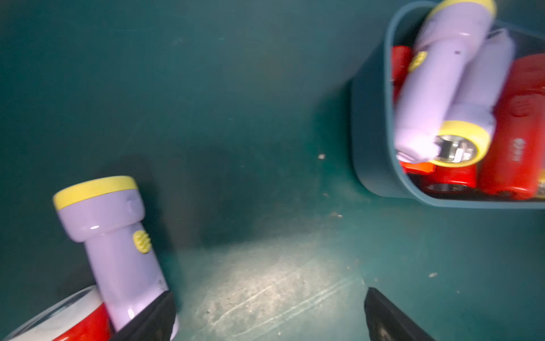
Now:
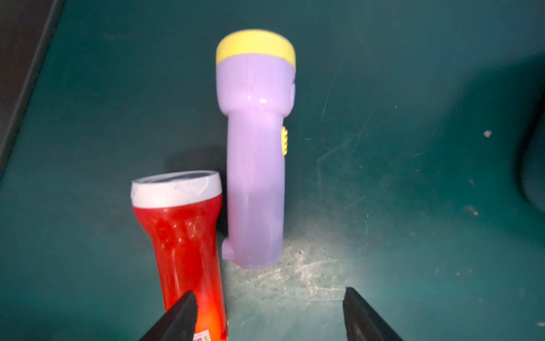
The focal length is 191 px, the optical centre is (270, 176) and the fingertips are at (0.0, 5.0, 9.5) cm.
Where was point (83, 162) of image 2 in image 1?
out of view
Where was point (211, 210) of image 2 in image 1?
[92, 325]
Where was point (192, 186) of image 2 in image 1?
[55, 321]
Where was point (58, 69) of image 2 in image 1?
out of view
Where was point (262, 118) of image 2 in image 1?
[113, 236]
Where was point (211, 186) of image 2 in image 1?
[81, 308]
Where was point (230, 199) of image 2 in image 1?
[105, 309]
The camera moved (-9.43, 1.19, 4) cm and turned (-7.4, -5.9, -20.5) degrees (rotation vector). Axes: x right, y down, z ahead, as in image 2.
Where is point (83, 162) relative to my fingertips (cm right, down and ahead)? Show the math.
In image 1: out of view, so can't triangulate
Depth ~ 12.9 cm
Right of the camera = (x - centre x) * depth / focal length = (83 - 270) * 12.9 / 191 = -12.6 cm
Down from the camera = (y - centre y) * depth / focal length = (162 - 176) * 12.9 / 191 = -0.9 cm
Offset = (right, down, depth) - fingertips = (-12.6, -0.9, 12.9) - (0.0, 5.0, 9.5) = (-12.6, -5.9, 3.4) cm
Between the fingers? no
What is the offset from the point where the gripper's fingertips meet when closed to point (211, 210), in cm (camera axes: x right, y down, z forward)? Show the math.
In image 1: (92, 325)
Lens distortion: small
With the camera's turn undone = (92, 325) rotated by (7.4, 5.9, 20.5) degrees = (105, 223)
Parallax in x = 105 - 211 = -106 px
Pixels from centre = 105 - 270 = -165 px
Depth = (focal length * move right - pixels from centre * move ahead) / parallax = (191 * (-9.43) - (-165) * 4) / (-106) = (-1801.13 - (-660)) / (-106) = -1141.13 / (-106) = 10.8 cm
Right of the camera = (x - centre x) * depth / focal length = (211 - 270) * 10.8 / 191 = -3.3 cm
Down from the camera = (y - centre y) * depth / focal length = (210 - 176) * 10.8 / 191 = 1.9 cm
Offset = (right, down, depth) - fingertips = (-3.3, 1.9, 10.8) - (0.0, 5.0, 9.5) = (-3.3, -3.1, 1.3) cm
Between the fingers? no
